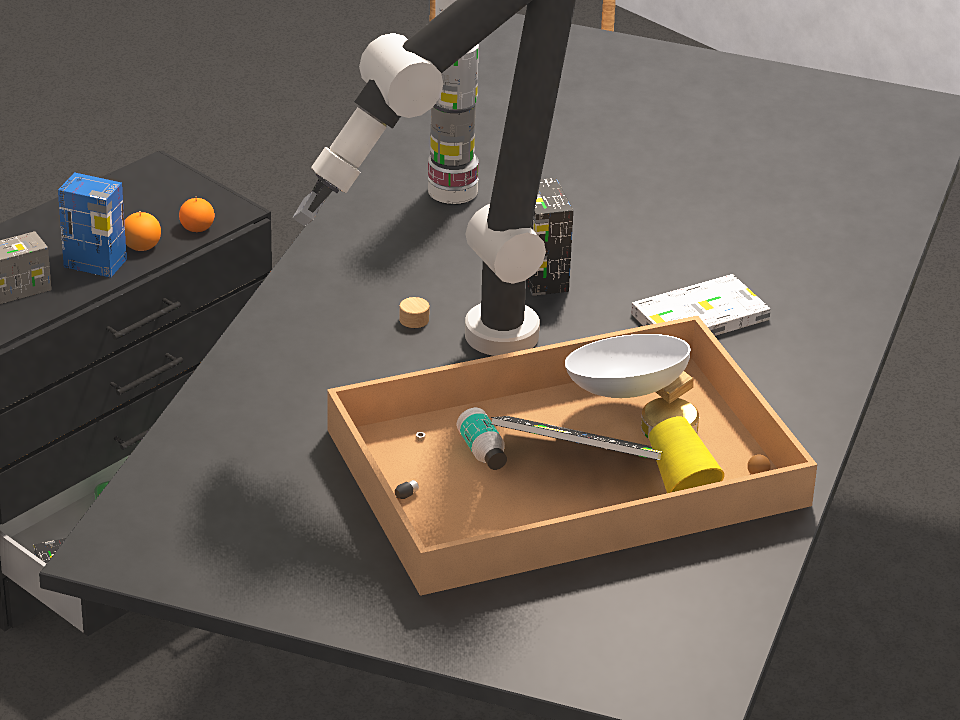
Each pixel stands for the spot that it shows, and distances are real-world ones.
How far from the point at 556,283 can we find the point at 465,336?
0.200 metres

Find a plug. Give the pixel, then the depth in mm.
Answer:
(406, 489), 3688 mm

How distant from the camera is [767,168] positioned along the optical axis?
14.736 ft

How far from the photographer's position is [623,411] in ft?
12.756

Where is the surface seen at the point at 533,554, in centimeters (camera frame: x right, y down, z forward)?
(7.4, 26.8, 356.6)

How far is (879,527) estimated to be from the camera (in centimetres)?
510.9

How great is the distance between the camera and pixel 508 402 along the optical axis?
3899 millimetres

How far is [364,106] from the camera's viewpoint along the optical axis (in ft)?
12.124

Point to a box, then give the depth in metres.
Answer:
[707,302], 4.101 metres

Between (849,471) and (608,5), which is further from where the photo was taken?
(608,5)

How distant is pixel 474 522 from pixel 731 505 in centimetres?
36.4

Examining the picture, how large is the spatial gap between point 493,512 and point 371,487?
0.178m

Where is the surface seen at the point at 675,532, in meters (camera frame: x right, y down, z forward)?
(0.276, 0.243, 3.644)

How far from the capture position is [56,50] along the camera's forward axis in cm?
662.4

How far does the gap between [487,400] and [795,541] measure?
1.768ft

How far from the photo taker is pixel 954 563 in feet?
16.482

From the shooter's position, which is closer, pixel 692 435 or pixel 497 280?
pixel 692 435

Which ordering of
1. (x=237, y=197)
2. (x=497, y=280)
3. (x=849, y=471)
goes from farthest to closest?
(x=849, y=471) → (x=237, y=197) → (x=497, y=280)

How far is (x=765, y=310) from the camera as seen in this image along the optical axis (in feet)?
13.416
